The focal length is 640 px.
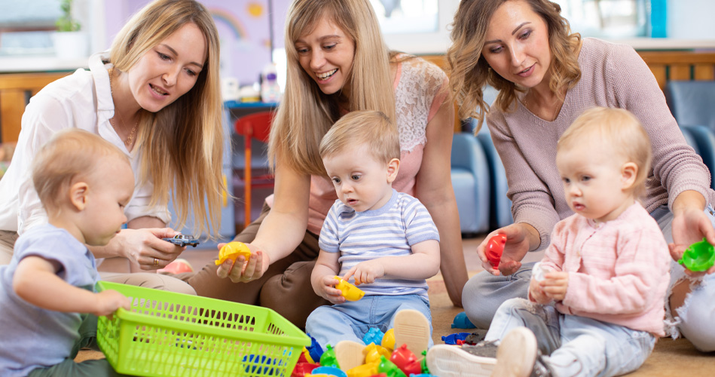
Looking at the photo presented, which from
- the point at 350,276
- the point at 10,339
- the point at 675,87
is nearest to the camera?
the point at 10,339

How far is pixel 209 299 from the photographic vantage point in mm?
1270

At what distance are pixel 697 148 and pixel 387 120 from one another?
2.21 metres

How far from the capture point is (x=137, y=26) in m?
1.55

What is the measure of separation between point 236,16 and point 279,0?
312 millimetres

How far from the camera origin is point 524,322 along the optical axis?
47.4 inches

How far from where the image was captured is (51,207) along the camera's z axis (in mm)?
1068

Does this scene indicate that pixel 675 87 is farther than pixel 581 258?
Yes

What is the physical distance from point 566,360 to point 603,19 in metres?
3.75

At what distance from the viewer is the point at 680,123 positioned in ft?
11.4

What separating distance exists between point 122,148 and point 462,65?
0.86 metres

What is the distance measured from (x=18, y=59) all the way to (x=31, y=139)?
9.93 feet

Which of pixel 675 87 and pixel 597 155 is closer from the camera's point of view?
pixel 597 155

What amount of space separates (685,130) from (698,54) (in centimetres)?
112

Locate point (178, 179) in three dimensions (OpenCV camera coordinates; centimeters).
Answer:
(-49, -3, 176)

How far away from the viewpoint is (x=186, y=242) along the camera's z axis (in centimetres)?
131

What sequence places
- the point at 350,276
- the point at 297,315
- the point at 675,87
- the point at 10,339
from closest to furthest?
the point at 10,339 → the point at 350,276 → the point at 297,315 → the point at 675,87

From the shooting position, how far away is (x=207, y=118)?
5.48 ft

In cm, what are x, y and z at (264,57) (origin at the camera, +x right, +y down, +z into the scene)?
(-63, -88, 432)

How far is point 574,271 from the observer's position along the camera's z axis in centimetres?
119

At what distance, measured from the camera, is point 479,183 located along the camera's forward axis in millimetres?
3246

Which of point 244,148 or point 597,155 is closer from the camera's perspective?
point 597,155

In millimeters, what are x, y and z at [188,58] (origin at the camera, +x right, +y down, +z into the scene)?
(-411, -316, 1558)
